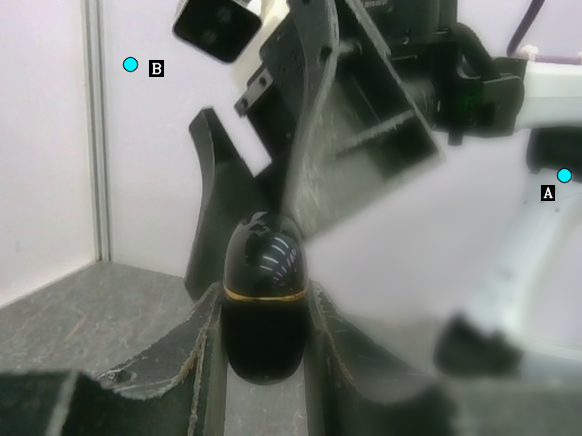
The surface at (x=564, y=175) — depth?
Close to 47.6 cm.
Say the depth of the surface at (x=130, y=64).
It's 88.9 cm away.
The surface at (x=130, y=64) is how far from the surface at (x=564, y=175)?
My estimate is 78.4 cm.
